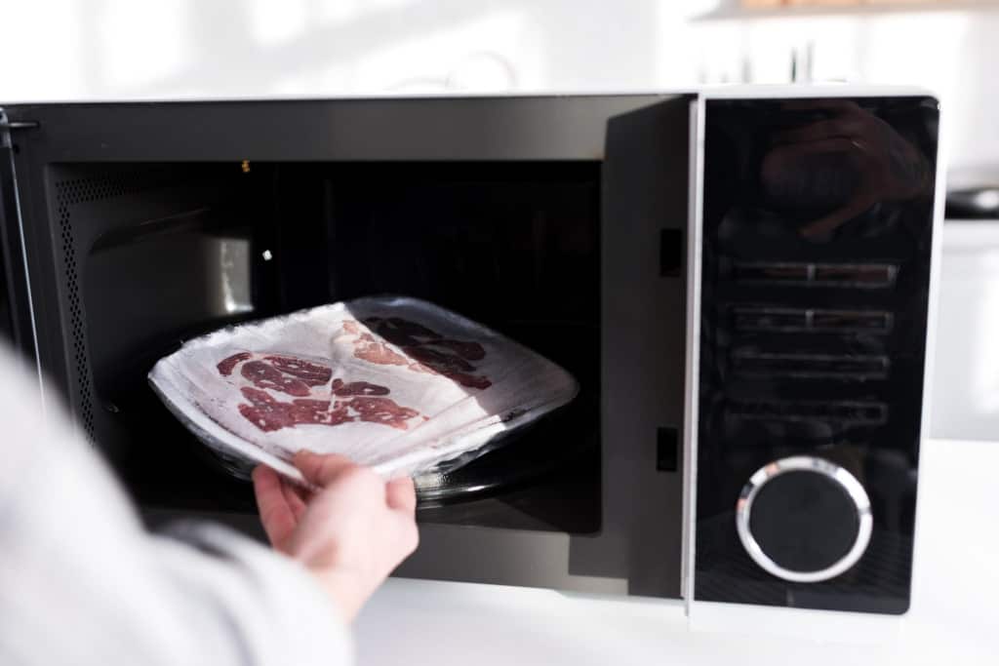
The microwave control panel at (815,348) has a width of 104 millimeters.
The breadth of the round control dial at (803,518) is about 66 millimeters.
The microwave control panel at (815,348) has a depth from the camera of 681 millimeters.
Judging from the image, the microwave control panel at (815,348) is about 237 millimeters long.
The maximum extent of the thawing meat on plate at (360,383) is roughly 245 millimeters.
